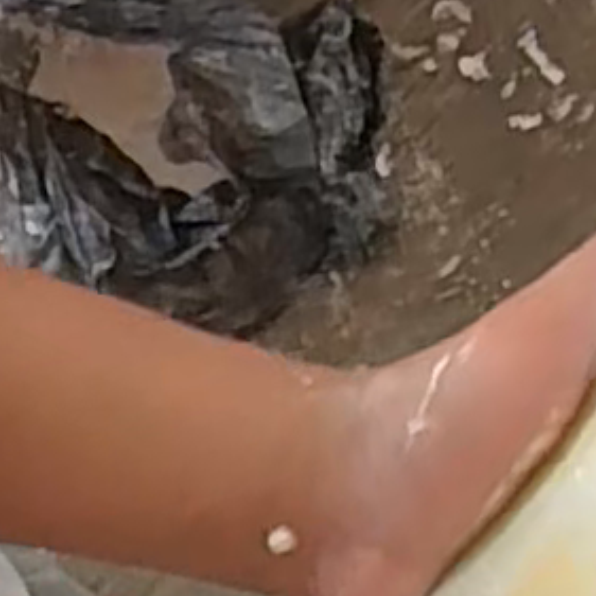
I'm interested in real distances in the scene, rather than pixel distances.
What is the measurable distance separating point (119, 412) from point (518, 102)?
45.5 centimetres

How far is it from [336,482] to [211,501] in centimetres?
3.3

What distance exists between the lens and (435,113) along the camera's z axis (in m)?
0.756

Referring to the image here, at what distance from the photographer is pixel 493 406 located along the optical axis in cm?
34.0

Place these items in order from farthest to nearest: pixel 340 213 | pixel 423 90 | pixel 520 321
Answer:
pixel 423 90 → pixel 340 213 → pixel 520 321

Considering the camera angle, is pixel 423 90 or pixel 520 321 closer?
pixel 520 321

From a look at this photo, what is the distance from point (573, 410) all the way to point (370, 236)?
0.368 metres

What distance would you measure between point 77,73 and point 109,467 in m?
0.400

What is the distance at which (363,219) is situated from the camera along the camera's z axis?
0.694 meters

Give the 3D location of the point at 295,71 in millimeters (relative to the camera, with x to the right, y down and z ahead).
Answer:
(-1, -120, 717)

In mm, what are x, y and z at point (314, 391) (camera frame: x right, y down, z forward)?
(4, 24, 358)

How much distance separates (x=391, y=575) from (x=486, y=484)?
0.035 m

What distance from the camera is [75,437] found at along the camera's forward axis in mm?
357

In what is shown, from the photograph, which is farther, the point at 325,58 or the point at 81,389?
the point at 325,58

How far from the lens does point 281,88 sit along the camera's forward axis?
0.692m

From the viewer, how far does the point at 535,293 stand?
13.62 inches

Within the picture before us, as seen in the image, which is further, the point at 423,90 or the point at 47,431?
the point at 423,90

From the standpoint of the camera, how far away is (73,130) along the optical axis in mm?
683

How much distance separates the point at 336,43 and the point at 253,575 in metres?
0.416

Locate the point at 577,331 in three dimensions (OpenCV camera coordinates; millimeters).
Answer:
(69, 8, 342)

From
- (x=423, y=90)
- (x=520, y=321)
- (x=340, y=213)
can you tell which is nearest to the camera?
(x=520, y=321)

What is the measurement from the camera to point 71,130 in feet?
2.239

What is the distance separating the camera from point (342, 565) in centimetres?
35.9
